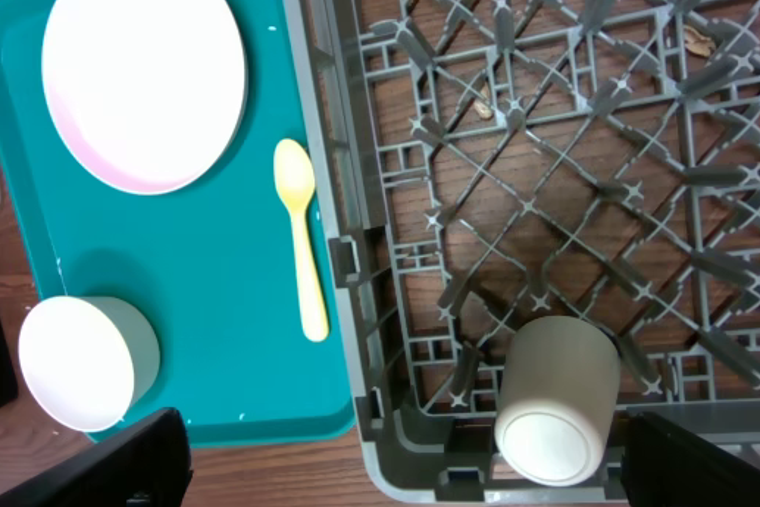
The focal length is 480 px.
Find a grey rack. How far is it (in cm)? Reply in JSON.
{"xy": [697, 257], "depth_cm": 30.4}
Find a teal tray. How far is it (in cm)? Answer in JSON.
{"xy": [184, 253], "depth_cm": 41.1}
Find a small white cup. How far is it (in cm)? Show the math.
Pixel: (90, 350)
Edges: (21, 364), (159, 364)
Span in the image = 159 − 21 = 138 px
Physical span ≈ 11.6 cm
Depth = focal length × physical span / span in the image = 480 × 11.6 / 138 = 40.3 cm
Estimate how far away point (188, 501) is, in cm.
45.8
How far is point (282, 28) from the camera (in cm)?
36.1
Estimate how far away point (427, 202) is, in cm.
34.8
